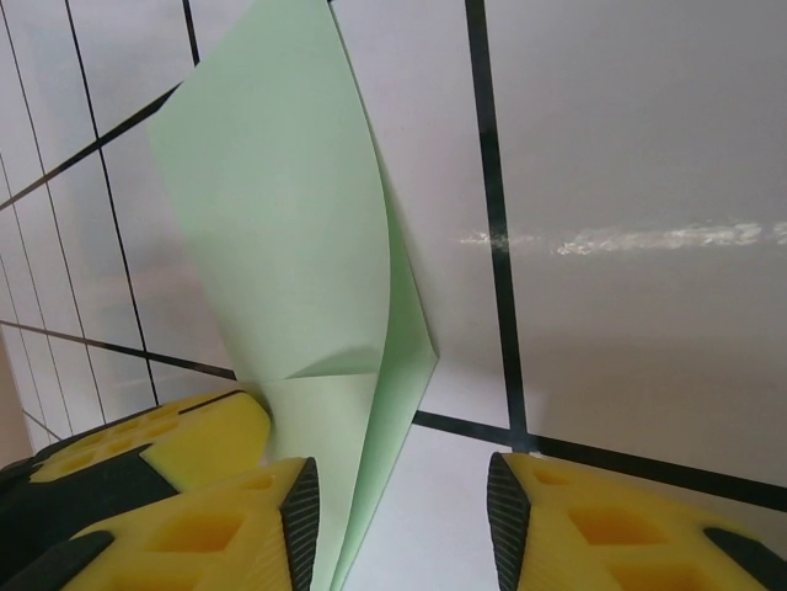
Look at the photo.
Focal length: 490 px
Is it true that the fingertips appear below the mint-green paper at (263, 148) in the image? yes
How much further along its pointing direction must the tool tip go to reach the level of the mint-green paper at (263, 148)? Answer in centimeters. ~7.4 cm
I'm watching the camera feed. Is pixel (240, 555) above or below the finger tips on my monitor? below
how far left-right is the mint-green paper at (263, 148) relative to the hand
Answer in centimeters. 3.9 cm to the left
